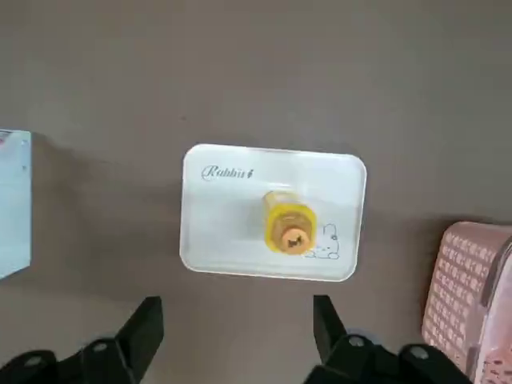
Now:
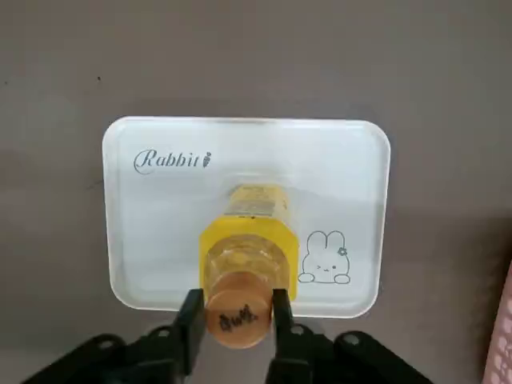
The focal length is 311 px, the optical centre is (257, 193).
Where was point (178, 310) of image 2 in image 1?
[223, 273]
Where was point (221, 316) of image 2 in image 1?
[288, 240]
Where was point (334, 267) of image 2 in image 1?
[328, 248]
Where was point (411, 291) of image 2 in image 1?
[377, 265]
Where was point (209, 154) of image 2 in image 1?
[252, 170]
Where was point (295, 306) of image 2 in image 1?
[302, 272]
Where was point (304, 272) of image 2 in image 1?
[309, 250]
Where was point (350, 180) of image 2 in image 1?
[340, 191]
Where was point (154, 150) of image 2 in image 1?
[216, 166]
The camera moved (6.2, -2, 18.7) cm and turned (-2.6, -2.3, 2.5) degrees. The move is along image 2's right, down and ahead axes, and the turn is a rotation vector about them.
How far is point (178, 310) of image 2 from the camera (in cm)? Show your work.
In image 1: (223, 273)
Lens distortion: small
With the camera's turn undone = (223, 273) rotated by (2.6, 2.3, -2.5) degrees = (239, 259)
Parallax in x = 239 - 178 = 61 px
Pixels from centre = 239 - 257 = -18 px
Depth = (focal length * move right - pixels from centre * move ahead) / parallax = (311 * 6.2 - (-18) * 18.7) / 61 = (1928.2 - (-336.6)) / 61 = 2264.8 / 61 = 37.1 cm
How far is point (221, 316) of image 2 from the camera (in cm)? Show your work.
In image 1: (288, 240)
Lens distortion: small
With the camera's turn undone = (288, 240) rotated by (2.6, 2.3, -2.5) degrees = (302, 224)
Parallax in y = 224 - 316 = -92 px
Pixels from centre = 224 - 193 = 31 px
Depth = (focal length * move down - pixels from centre * move ahead) / parallax = (311 * (-2) - 31 * 18.7) / (-92) = (-622 - 579.7) / (-92) = -1201.7 / (-92) = 13.1 cm
